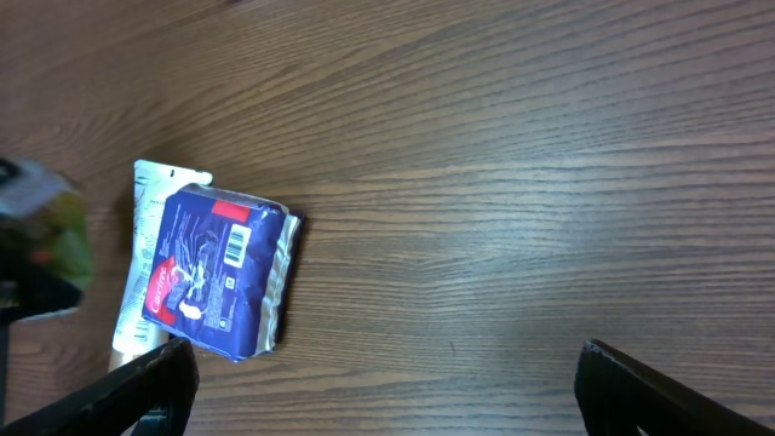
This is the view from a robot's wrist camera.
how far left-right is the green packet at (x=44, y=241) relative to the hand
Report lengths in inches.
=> 10.9 in left.
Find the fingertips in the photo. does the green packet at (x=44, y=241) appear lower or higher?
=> Higher.
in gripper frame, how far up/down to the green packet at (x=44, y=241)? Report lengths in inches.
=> 3.1 in down.
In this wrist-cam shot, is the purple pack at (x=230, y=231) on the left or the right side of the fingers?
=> Left.
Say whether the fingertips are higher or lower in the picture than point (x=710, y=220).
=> Lower.
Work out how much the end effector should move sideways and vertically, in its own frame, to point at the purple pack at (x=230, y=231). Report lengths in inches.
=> 5.0 in left / 2.9 in down.
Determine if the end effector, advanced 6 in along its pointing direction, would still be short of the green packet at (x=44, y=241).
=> Yes.
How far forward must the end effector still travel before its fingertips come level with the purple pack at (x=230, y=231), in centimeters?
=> Approx. 21.2 cm.
